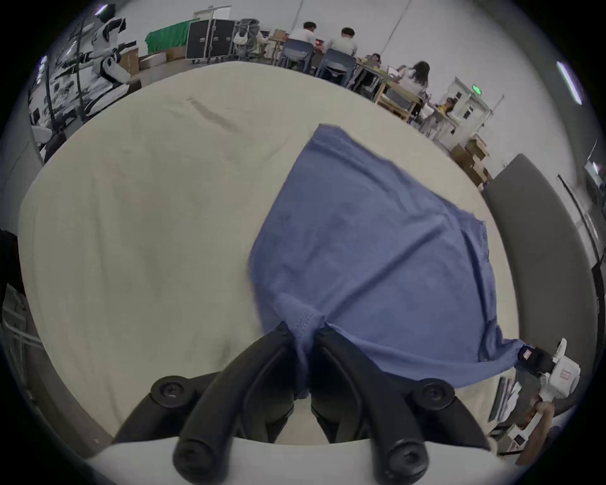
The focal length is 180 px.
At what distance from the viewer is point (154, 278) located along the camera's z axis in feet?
0.487

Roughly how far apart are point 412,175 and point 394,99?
247.5 cm

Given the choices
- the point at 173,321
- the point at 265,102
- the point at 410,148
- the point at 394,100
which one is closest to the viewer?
the point at 173,321

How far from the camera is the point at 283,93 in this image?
1.545 feet

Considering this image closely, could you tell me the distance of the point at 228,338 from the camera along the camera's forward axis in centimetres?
15.1

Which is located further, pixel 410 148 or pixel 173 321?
pixel 410 148

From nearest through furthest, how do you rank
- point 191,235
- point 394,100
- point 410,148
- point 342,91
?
point 191,235
point 410,148
point 342,91
point 394,100

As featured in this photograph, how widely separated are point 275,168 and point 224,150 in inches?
3.76

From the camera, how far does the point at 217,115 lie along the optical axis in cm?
30.6

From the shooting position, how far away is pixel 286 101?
0.429 meters

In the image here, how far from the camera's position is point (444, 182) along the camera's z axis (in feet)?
1.690

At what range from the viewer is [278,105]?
1.309 feet

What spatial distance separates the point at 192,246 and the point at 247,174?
0.131 meters

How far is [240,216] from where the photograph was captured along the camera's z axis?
21.3cm

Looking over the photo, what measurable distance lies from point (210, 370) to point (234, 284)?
0.094m

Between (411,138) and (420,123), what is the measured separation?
10.853 feet

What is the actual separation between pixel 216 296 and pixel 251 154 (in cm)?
22.6

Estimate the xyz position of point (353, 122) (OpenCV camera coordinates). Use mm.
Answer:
(159, -386, 476)

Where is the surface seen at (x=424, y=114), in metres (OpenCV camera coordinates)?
(2.458, -2.612, 2.432)

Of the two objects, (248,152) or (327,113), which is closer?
(248,152)

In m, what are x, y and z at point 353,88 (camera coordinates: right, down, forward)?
(1.069, -3.288, 2.762)

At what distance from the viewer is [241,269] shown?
7.30 inches

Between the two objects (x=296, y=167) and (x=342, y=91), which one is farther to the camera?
(x=342, y=91)
